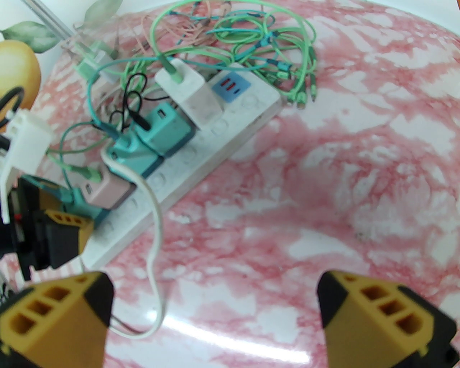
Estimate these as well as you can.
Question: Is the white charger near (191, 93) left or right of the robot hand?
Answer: Left.

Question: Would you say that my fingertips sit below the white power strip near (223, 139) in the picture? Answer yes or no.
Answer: Yes.

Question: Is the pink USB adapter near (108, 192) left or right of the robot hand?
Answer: Left.

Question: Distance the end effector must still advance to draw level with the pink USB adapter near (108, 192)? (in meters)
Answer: 0.135 m.

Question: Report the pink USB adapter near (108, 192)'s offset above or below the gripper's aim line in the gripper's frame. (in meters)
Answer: Down by 0.035 m.

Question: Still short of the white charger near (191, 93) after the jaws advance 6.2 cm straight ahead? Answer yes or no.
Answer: Yes.

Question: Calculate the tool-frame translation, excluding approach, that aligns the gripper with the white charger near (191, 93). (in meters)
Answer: Left by 0.023 m, up by 0.057 m.

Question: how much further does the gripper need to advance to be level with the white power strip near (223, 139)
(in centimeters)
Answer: 16.5 cm.

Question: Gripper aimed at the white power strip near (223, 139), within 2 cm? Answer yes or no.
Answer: Yes.

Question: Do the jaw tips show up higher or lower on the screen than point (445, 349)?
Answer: Higher.

